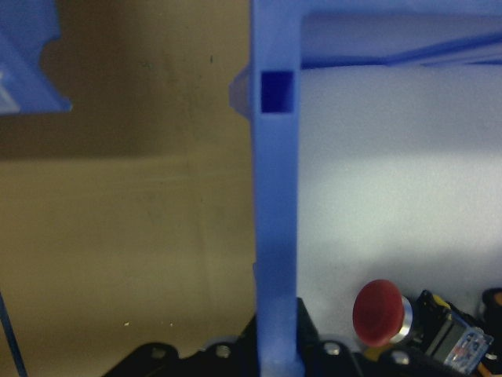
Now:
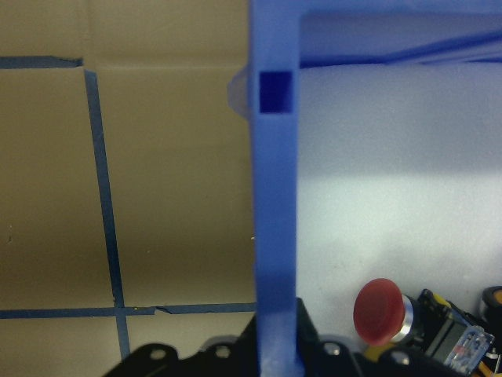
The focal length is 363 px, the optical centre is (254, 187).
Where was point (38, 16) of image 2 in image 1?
out of view
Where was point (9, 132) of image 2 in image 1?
out of view
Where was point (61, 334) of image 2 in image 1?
out of view
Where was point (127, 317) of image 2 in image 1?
out of view
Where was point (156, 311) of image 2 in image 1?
out of view
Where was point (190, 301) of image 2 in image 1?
out of view
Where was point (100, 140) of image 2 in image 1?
out of view
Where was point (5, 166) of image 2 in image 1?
out of view
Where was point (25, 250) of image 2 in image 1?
out of view
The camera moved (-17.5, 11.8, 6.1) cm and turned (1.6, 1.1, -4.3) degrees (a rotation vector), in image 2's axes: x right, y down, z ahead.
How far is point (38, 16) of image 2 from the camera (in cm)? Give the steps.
In image 1: out of view, so can't triangulate
Depth by eye ≈ 29.7 cm
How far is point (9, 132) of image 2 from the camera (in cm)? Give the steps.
In image 1: out of view, so can't triangulate
Depth by eye ≈ 31.9 cm
